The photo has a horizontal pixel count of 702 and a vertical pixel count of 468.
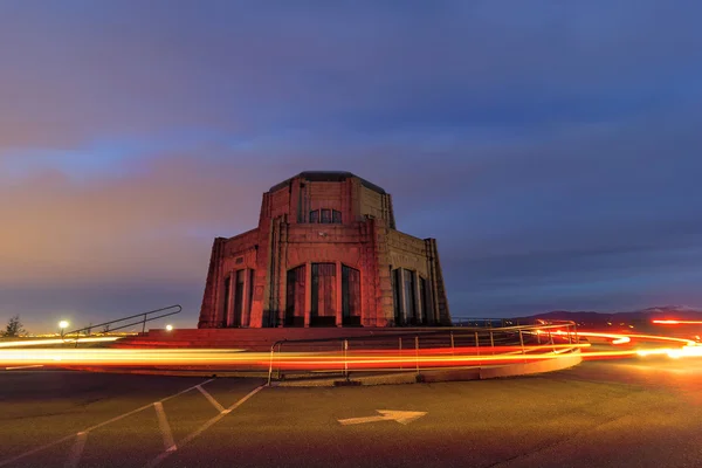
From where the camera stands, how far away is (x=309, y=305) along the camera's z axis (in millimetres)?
22469

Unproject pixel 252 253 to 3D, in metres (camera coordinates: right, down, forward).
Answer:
(-7.13, 1.39, 25.30)

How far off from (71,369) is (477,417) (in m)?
15.1

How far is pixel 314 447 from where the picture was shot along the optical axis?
4.69 meters

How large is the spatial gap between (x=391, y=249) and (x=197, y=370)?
51.4 ft

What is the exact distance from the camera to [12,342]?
19.5m

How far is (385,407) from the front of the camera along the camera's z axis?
6.82 metres

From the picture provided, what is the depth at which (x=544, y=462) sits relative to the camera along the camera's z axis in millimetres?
4016

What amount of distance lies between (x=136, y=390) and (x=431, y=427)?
7.82m

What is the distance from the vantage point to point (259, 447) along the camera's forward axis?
469 cm

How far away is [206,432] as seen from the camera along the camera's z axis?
17.6 ft

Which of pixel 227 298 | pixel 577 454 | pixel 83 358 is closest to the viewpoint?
pixel 577 454

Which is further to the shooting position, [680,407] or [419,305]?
[419,305]

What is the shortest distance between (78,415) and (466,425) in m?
6.91

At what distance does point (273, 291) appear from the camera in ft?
75.4

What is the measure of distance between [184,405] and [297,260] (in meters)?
16.6

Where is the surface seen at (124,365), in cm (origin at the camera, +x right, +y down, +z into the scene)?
(-875, 509, 1355)

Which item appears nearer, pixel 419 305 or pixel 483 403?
pixel 483 403

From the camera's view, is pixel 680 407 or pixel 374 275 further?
pixel 374 275

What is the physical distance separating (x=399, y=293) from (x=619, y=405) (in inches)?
748

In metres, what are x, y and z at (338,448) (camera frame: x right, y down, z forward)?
(-0.16, 2.83, 4.63)

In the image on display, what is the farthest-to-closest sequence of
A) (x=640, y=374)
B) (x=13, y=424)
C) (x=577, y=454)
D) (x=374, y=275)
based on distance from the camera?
(x=374, y=275) → (x=640, y=374) → (x=13, y=424) → (x=577, y=454)

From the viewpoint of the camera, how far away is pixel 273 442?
16.0 feet
